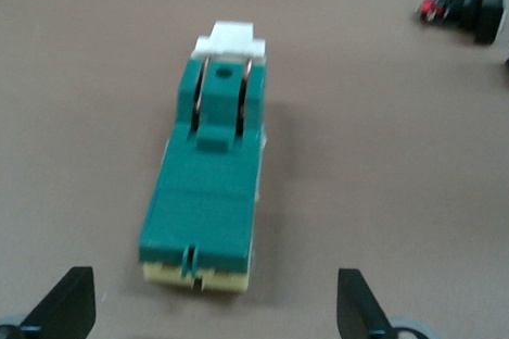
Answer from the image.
Q: For the fingers to point straight at the load switch at [210, 175], how much horizontal and vertical travel is needed?
A: 0.4 cm to the left, 4.2 cm up
Q: Compute the distance along the gripper's forward axis from the finger tips to the load switch at [210, 175].
A: 2.3 cm
